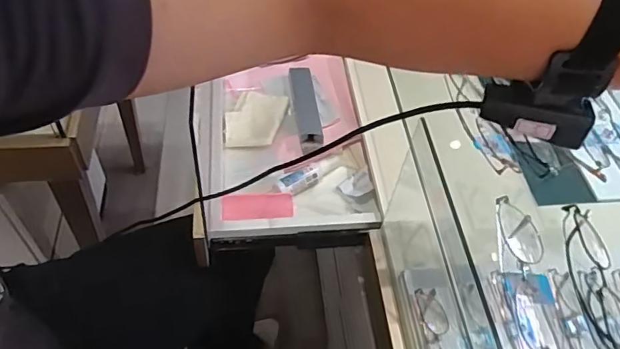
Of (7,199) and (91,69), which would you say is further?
(7,199)

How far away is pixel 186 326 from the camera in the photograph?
27.02 inches

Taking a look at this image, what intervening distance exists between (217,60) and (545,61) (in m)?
0.186

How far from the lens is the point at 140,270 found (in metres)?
0.707

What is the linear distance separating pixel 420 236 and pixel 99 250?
0.441 m

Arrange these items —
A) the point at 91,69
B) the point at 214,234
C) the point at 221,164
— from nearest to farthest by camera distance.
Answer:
1. the point at 91,69
2. the point at 214,234
3. the point at 221,164

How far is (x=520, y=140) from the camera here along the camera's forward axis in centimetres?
49.4

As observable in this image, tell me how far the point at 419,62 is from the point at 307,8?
3.20 inches

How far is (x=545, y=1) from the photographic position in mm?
271

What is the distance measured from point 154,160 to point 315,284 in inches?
26.13

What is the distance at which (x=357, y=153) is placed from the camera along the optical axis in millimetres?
849

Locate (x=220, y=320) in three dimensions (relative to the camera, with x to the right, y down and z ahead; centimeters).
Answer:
(-12.6, 20.6, 71.4)

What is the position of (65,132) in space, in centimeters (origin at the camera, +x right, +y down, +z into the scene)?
(-35.0, -6.0, 72.7)

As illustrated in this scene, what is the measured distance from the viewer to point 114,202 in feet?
5.075

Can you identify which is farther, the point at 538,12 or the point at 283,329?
the point at 283,329

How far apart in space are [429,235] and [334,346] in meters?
0.631

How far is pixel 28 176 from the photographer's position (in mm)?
761

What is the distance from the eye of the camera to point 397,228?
692mm

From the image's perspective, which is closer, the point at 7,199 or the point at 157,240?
the point at 157,240

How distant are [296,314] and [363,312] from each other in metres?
0.166

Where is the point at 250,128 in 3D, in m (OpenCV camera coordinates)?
(-0.099, -0.076, 0.840)

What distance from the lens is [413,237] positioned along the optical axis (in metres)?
0.673

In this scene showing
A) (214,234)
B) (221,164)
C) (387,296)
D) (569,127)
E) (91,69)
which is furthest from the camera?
(221,164)
